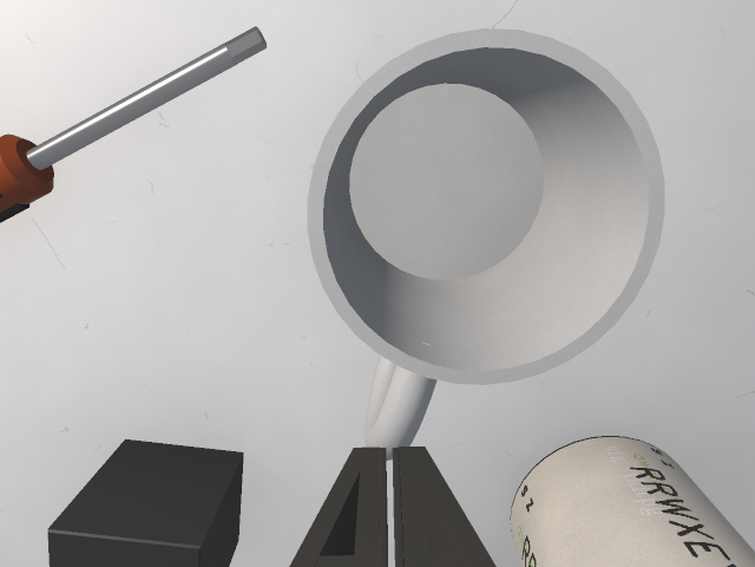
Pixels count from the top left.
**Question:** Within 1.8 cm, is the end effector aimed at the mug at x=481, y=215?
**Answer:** No.

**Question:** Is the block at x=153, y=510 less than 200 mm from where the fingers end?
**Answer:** Yes.

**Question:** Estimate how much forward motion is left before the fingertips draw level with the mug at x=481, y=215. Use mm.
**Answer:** 97 mm.

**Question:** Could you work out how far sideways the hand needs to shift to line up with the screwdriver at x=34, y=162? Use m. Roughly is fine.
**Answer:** Left: 0.10 m.

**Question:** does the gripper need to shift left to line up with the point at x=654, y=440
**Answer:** No.

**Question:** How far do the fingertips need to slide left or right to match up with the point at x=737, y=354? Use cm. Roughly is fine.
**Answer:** Right: 12 cm.

